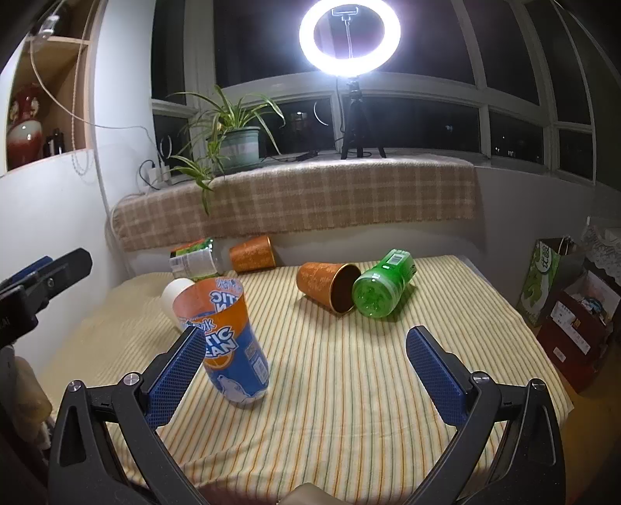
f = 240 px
the point at (295, 263) camera depth: 52.6 centimetres
the orange cup at (328, 286) depth from viewpoint: 31.2 centimetres
